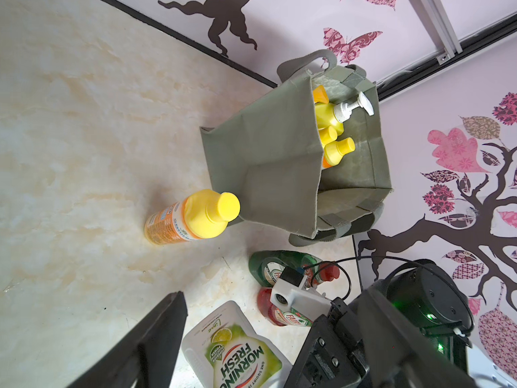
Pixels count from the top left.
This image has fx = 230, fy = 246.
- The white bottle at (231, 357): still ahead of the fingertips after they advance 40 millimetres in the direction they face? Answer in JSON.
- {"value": true}
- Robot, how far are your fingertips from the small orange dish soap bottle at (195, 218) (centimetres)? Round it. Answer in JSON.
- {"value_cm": 17}
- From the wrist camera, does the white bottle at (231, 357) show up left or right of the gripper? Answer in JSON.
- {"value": "left"}
